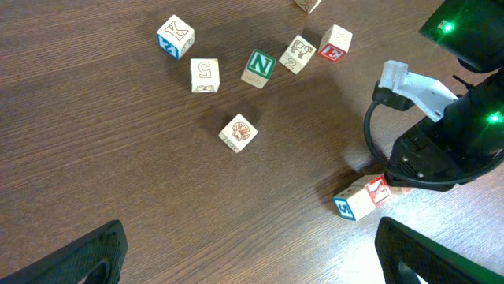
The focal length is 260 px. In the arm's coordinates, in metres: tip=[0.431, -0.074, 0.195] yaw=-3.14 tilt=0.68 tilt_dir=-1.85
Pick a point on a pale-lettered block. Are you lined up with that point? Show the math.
Pale-lettered block: pixel (176, 32)
Going straight down, the gripper lands at: (212, 205)
Error right in the picture ≈ -0.051 m
Error up in the picture ≈ 0.187 m
Picture right, in the arm's axes = (cos(yaw), sin(yaw)) = (cos(-3.14), sin(-3.14)) = (-1.000, -0.002)
Picture up, in the arm's axes = (-sin(yaw), cos(yaw)) = (0.002, -1.000)
Move = error right * picture right + error up * picture up = -0.051 * (-1.000, -0.002) + 0.187 * (0.002, -1.000) = (0.051, -0.187) m
Goal = tip + move = (0.431, -0.074) + (0.051, -0.187) = (0.482, -0.261) m
Distance to move = sqrt(0.051^2 + (-0.187)^2) = 0.194 m
Lined up (within 0.02 m)? 0.194 >= 0.02, so no
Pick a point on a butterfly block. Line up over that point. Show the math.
Butterfly block: pixel (239, 132)
Going straight down, the gripper lands at: (212, 205)
Error right in the picture ≈ 0.023 m
Error up in the picture ≈ 0.079 m
Picture right, in the arm's axes = (cos(yaw), sin(yaw)) = (cos(-3.14), sin(-3.14)) = (-1.000, -0.002)
Picture up, in the arm's axes = (-sin(yaw), cos(yaw)) = (0.002, -1.000)
Move = error right * picture right + error up * picture up = 0.023 * (-1.000, -0.002) + 0.079 * (0.002, -1.000) = (-0.023, -0.079) m
Goal = tip + move = (0.431, -0.074) + (-0.023, -0.079) = (0.408, -0.153) m
Distance to move = sqrt((-0.023)^2 + (-0.079)^2) = 0.082 m
Lined up already (within 0.02 m)? 0.082 >= 0.02, so no
